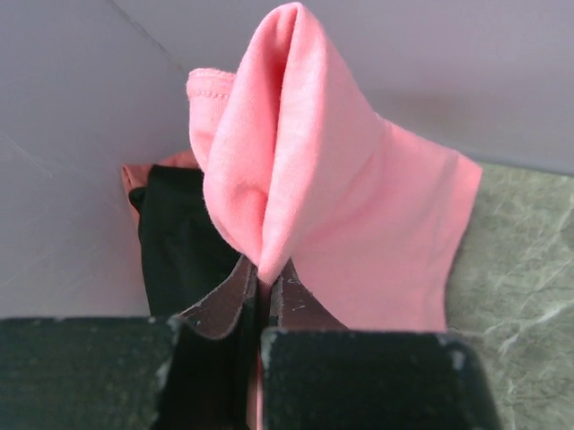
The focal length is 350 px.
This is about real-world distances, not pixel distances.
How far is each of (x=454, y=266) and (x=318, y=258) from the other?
0.685 ft

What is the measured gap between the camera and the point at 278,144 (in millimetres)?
111

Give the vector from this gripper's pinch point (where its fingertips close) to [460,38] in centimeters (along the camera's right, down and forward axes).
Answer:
(11.1, -12.5, 5.9)

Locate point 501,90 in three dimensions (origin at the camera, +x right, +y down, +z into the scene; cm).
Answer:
(14.9, -8.7, 24.0)

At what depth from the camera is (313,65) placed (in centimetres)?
10.7

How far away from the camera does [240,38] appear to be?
0.30 meters

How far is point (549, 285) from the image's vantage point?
0.934ft

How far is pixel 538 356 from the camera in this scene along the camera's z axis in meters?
0.28

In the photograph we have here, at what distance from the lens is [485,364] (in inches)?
11.43

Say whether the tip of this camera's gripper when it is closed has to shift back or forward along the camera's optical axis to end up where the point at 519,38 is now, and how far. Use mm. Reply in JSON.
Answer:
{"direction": "forward", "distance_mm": 44}

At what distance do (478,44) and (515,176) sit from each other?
156 mm

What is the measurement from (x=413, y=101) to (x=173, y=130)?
26.9cm

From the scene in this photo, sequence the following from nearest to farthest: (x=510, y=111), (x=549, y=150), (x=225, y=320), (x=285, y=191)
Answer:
(x=225, y=320) < (x=285, y=191) < (x=510, y=111) < (x=549, y=150)

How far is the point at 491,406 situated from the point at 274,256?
3.32 inches

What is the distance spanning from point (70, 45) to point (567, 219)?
1.469 feet

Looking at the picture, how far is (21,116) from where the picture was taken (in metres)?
0.28

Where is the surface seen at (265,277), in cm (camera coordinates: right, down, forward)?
(-0.6, 1.9, 10.9)

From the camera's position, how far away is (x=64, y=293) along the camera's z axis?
1.143 feet

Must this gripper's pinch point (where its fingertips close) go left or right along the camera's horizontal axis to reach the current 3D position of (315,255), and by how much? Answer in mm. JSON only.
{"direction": "right", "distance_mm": 19}

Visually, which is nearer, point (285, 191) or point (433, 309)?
point (285, 191)

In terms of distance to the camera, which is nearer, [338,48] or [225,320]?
[225,320]

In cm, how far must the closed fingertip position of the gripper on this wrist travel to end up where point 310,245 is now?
2.0

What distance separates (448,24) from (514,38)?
3.6 centimetres

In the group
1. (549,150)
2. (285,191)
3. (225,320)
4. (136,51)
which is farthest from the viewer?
(136,51)

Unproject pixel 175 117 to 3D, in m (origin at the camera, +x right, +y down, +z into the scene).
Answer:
(-0.130, -0.117, 0.412)

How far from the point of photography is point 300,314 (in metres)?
0.08

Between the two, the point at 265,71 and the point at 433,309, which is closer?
the point at 265,71
